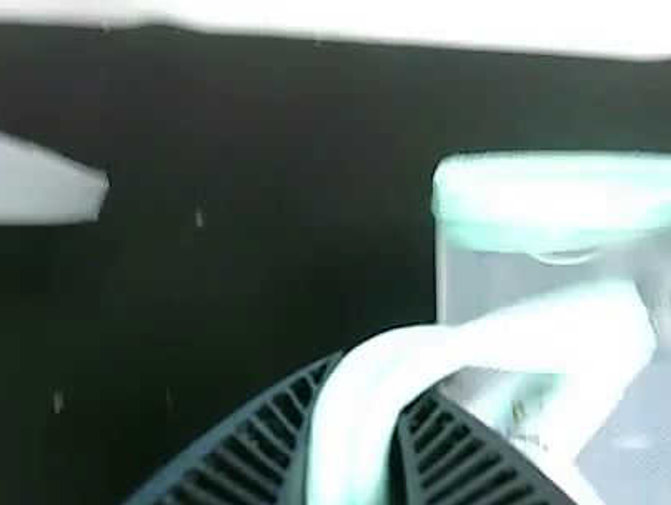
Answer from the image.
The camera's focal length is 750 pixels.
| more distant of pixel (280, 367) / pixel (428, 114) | Pixel (428, 114). |
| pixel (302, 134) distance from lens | 503 mm. |
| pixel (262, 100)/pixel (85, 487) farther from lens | Pixel (262, 100). |
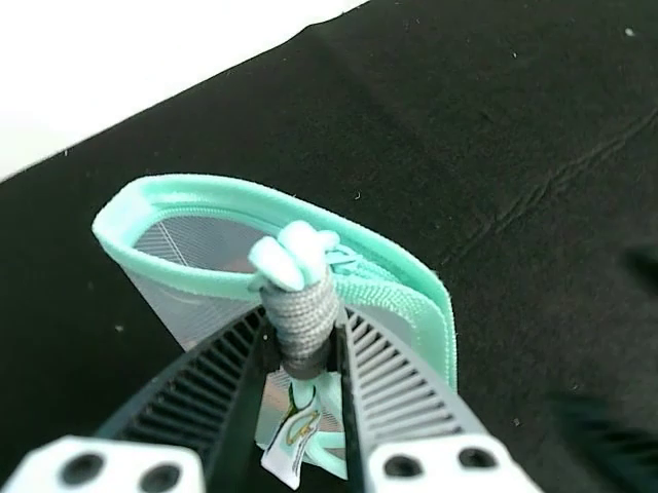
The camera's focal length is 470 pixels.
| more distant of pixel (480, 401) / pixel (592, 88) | Pixel (592, 88). |
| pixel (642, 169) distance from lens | 386 mm. |
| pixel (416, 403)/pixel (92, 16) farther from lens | Pixel (92, 16). |
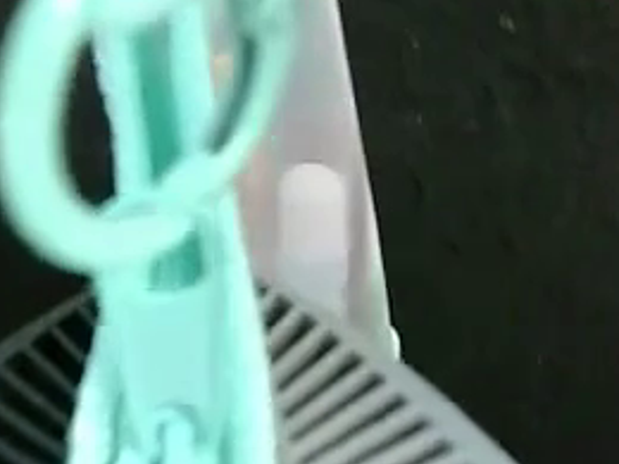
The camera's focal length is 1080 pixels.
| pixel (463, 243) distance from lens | 300 mm. |
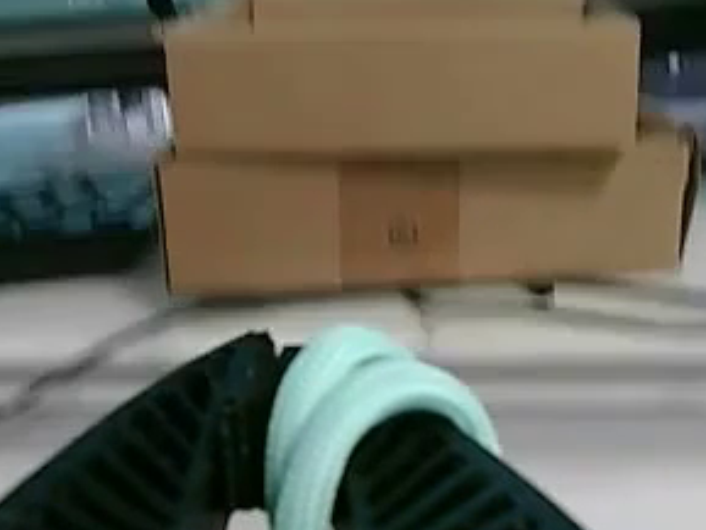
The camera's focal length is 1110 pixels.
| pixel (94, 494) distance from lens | 104 mm. |
